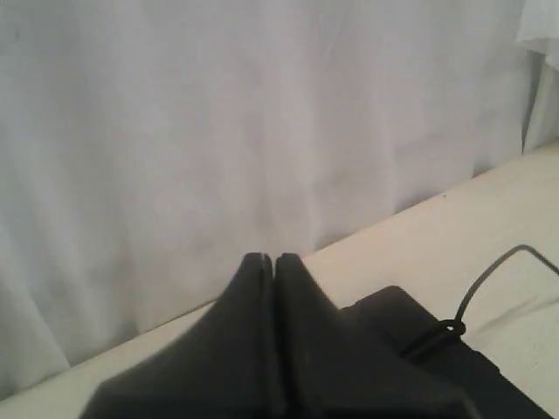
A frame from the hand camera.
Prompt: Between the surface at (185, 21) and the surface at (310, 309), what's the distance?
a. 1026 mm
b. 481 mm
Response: b

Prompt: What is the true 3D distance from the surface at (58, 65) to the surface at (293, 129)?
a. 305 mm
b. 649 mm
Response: a

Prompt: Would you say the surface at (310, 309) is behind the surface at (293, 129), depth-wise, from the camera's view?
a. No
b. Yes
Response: a

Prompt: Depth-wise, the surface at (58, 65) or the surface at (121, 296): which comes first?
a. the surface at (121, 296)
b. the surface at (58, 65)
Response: b

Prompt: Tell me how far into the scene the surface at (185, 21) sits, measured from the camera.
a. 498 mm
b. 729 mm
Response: a

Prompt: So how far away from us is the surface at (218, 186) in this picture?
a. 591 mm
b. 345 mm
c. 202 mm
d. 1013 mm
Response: a

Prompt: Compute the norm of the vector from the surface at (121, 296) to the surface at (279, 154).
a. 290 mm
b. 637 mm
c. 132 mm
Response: a

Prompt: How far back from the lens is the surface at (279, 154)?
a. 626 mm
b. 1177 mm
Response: a

